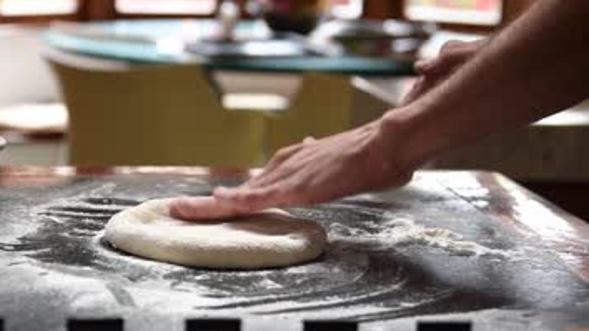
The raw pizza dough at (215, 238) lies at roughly 2099 mm from the camera.
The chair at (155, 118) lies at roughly 4364 mm from the camera.
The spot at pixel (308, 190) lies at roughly 2242 mm from the camera.
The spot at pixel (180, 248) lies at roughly 2084 mm from the camera.
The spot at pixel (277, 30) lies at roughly 5286 mm from the camera.
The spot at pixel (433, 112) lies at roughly 2139 mm from the camera.
